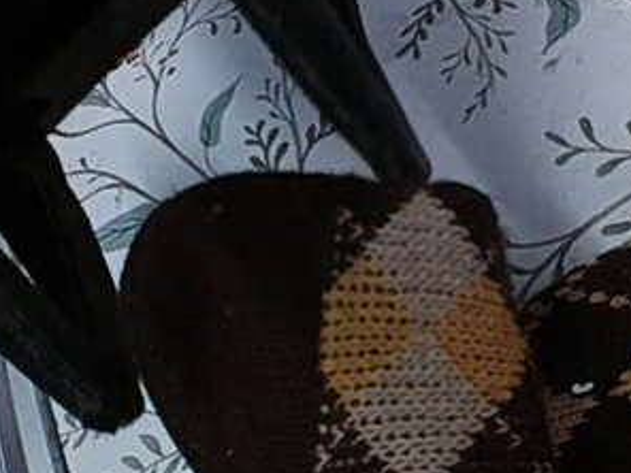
Depth estimate for point x=30, y=156, please. Answer: About 0.146 m
How far from the camera would you say point x=386, y=397 is? Answer: About 0.080 m
Under 0.1 m from the camera, point x=327, y=403? Answer yes or no. Answer: Yes
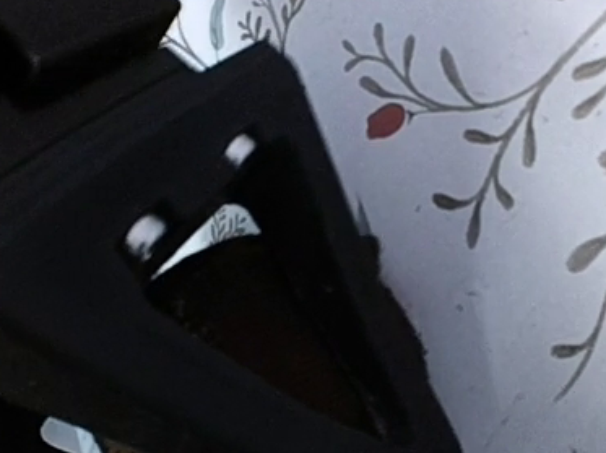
Depth estimate for point x=597, y=34, please. Answer: About 0.074 m
How far from the camera would you say point x=445, y=98 is? Answer: About 0.097 m
Under 0.05 m from the camera, point x=577, y=296? Answer yes or no. Answer: No
